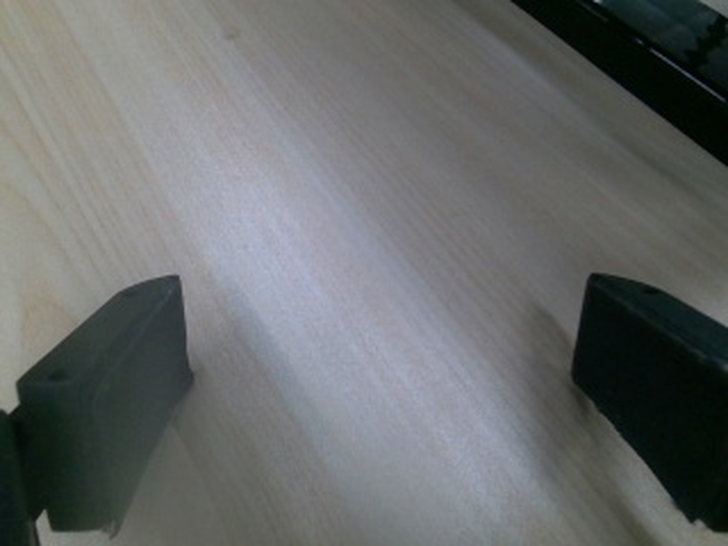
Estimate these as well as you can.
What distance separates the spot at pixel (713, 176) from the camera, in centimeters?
12.9 cm.

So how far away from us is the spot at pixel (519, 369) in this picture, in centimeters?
10.4 cm.

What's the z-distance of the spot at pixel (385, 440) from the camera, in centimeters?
9.6 cm.

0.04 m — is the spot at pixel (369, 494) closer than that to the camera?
No.

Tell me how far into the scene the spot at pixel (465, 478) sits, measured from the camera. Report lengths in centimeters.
9.4 cm.

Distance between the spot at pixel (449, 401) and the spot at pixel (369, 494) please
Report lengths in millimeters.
24 mm.

